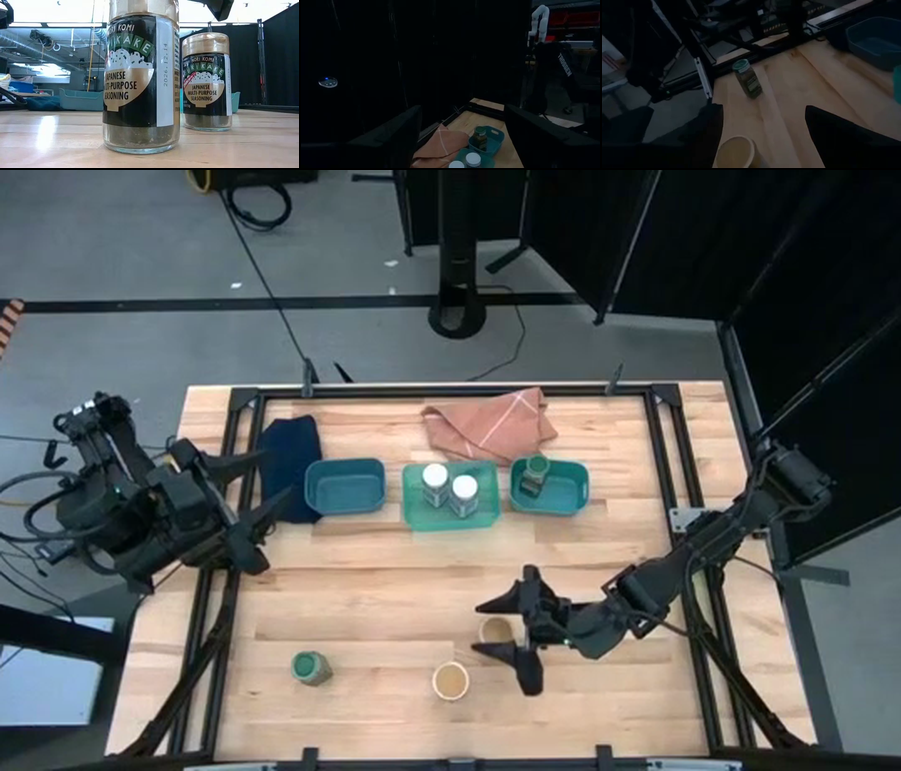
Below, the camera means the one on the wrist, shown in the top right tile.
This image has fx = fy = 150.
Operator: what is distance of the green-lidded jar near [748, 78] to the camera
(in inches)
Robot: 15.4 inches
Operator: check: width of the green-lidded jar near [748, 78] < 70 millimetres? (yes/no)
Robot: Yes
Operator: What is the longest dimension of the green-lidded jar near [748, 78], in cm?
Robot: 11.2 centimetres
